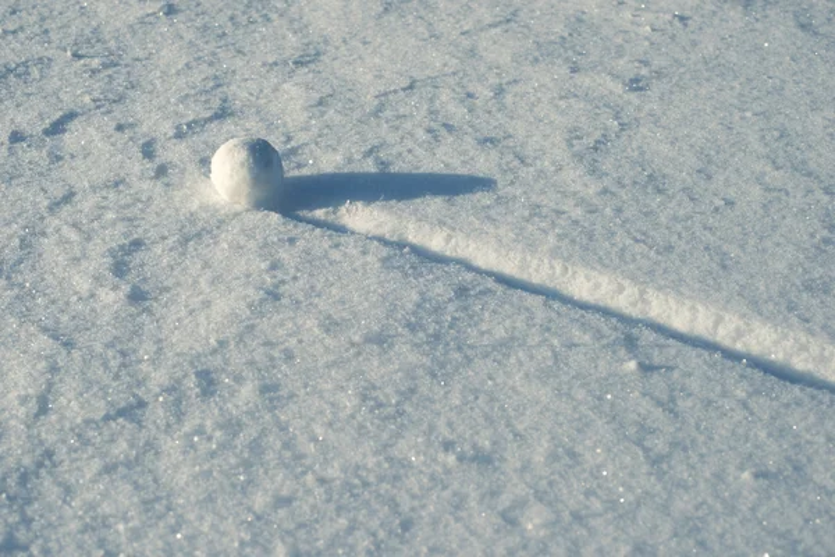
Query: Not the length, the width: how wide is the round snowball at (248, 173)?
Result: Roughly 0.08m.
